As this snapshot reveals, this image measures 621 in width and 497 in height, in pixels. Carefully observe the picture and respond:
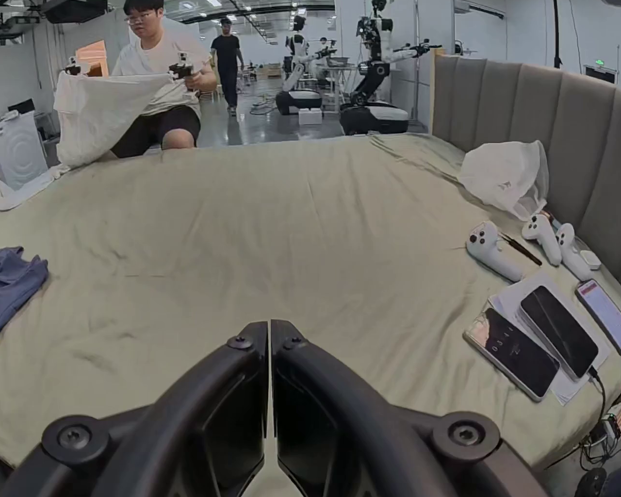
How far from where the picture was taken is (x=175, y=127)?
3.613 feet

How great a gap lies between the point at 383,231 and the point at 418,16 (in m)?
3.47

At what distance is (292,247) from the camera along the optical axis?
1.640 feet

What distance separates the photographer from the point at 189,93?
1.21m

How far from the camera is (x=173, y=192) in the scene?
67.9cm

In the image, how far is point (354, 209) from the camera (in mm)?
604

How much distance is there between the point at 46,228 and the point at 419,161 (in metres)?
1.15

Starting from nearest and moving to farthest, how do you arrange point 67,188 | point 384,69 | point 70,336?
point 70,336, point 67,188, point 384,69

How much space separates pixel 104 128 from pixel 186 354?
1.14 meters

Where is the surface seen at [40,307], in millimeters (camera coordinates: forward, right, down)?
(328, -472, 133)

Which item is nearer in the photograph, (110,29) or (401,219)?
(401,219)

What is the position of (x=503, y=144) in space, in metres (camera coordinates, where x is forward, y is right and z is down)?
(0.605, 0.538, -0.254)

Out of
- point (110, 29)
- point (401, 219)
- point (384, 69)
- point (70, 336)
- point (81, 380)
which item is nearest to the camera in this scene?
point (81, 380)

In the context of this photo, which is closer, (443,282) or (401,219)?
(443,282)

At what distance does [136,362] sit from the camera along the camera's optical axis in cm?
29.7

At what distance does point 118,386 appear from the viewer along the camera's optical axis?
0.26m

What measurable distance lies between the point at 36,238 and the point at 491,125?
1.38m

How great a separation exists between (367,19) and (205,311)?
2.87 metres

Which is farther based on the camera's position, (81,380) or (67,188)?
(67,188)

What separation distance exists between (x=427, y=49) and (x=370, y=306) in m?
2.70

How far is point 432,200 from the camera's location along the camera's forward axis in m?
0.63

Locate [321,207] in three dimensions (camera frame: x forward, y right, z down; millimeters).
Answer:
(610, 26, -89)

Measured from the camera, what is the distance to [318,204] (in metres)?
0.62
